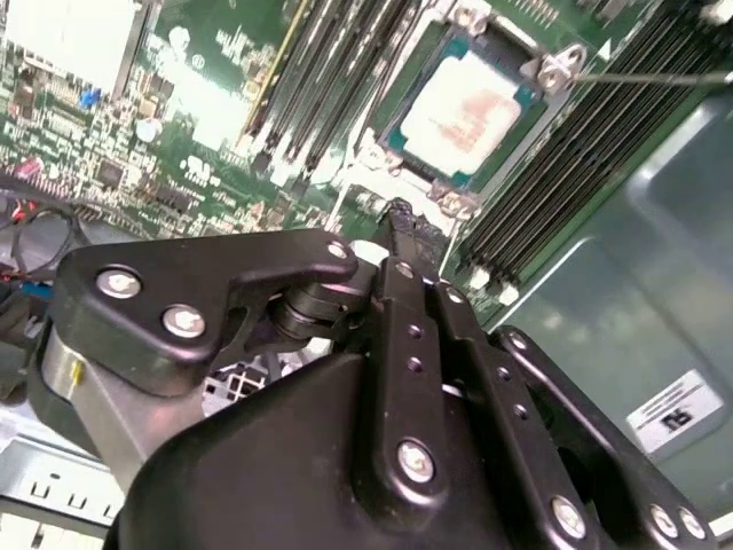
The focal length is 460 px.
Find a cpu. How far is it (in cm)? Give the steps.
Position in the image: (465, 112)
Opposite edges: (426, 163), (494, 71)
Size in pixels = sqrt((494 - 426)**2 + (163 - 71)**2) = 114 px
Real size ~ 4.8 cm
Depth = focal length * real size / size in pixels = 460 * 4.8 / 114 = 19.4 cm
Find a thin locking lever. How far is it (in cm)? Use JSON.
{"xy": [648, 77], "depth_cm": 19.6}
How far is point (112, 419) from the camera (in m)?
0.06
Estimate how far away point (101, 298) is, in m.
0.07
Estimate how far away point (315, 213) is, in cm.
23.7
